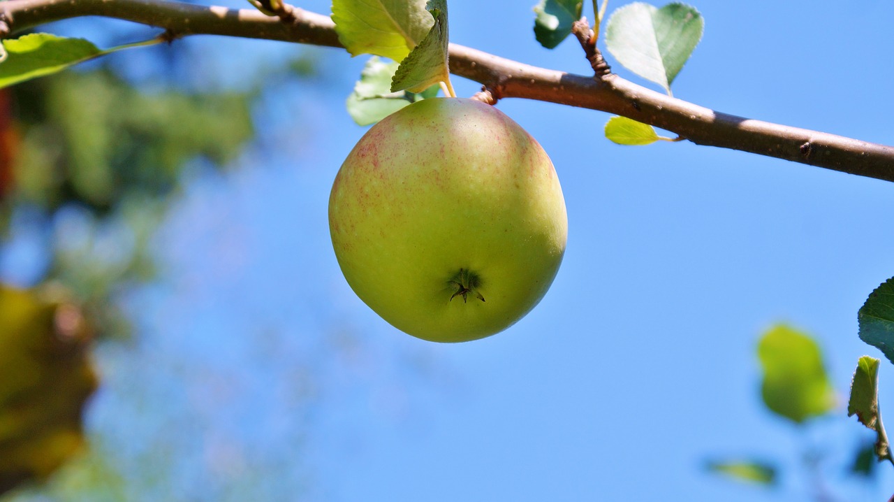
### open gripper how much for the apple at (449, 219)? Tell me briefly.
Probably around 7.4 cm.

### Next: overall length of the leaf at (794, 375). Tell me briefly.
Best guess, 3.9 cm.

### How far does the apple at (449, 219) lie from the point of view of this shot? Tell me briefly.
Around 29.8 cm.

